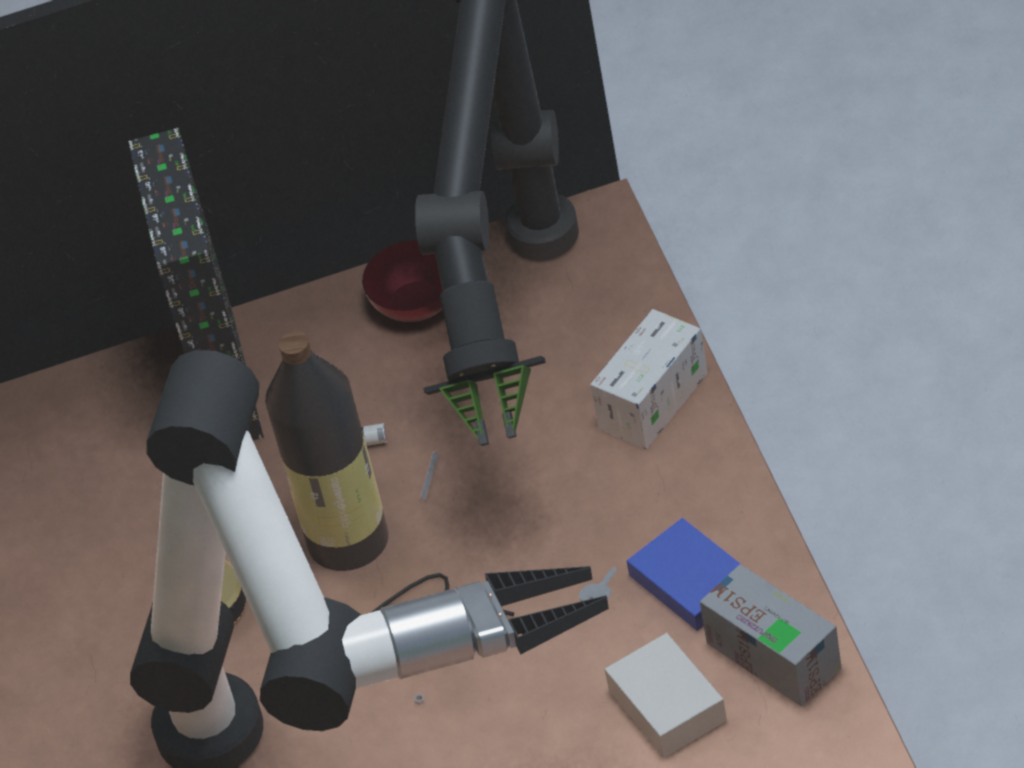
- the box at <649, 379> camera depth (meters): 3.94
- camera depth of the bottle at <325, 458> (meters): 3.79
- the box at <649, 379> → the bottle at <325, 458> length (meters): 0.38
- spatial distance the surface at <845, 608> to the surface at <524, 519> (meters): 0.80
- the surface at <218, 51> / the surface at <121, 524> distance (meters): 0.52
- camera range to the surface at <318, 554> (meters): 3.91
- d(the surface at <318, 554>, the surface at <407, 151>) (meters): 0.55
